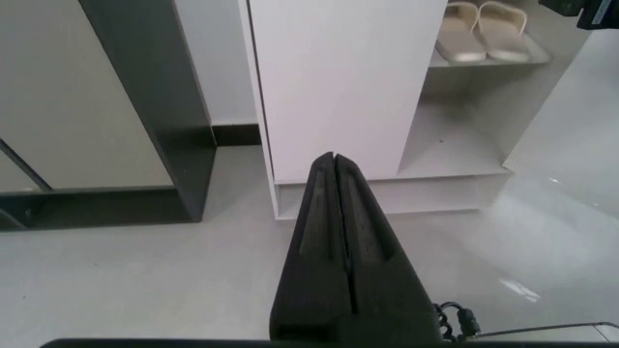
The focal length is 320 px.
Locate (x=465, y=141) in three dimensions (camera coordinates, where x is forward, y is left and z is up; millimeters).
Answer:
(629, -317, 72)

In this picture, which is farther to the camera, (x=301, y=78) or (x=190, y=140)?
(x=190, y=140)

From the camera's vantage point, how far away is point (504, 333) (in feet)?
1.764

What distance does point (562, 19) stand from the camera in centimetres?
44.4

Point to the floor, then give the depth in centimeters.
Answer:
(145, 271), 61.6 centimeters

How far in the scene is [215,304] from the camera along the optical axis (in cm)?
57.3

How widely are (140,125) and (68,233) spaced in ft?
1.234

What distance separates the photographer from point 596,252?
0.630m

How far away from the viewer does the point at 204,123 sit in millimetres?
747

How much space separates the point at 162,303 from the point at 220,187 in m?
0.275

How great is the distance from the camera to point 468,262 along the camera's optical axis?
0.620 m

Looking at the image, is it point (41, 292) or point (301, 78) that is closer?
point (301, 78)

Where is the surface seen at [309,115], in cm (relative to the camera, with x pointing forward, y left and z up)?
(47.3, -0.5, 9.2)

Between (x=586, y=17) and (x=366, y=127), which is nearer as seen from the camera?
(x=586, y=17)

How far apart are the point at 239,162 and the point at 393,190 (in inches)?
14.79

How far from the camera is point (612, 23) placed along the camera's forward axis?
0.281 meters

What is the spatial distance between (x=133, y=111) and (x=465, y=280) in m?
0.638

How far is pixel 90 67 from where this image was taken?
1.318 feet
